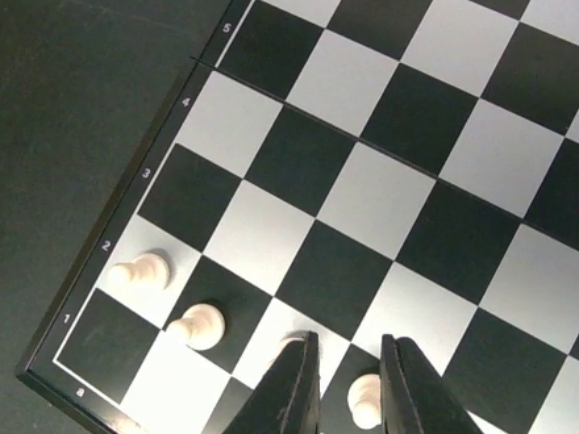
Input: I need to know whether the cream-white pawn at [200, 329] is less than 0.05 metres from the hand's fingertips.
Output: no
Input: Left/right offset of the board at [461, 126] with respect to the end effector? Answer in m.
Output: right: 0.040 metres
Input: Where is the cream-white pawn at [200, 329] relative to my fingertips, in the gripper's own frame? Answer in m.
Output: left: 0.049 metres, down: 0.047 metres, forward: 0.063 metres
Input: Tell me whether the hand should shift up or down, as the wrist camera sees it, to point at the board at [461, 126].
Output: up
